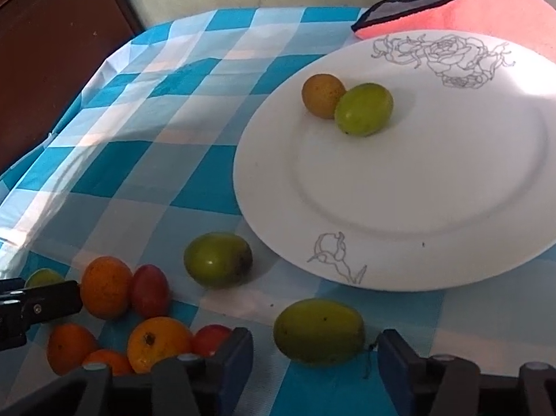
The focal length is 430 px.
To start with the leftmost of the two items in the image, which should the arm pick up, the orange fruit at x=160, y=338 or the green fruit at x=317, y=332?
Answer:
The orange fruit.
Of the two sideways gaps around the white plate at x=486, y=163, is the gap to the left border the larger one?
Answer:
Yes.
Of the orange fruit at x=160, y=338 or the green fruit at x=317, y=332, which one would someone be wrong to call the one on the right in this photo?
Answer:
The orange fruit.
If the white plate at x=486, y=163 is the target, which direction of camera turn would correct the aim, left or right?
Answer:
Right.
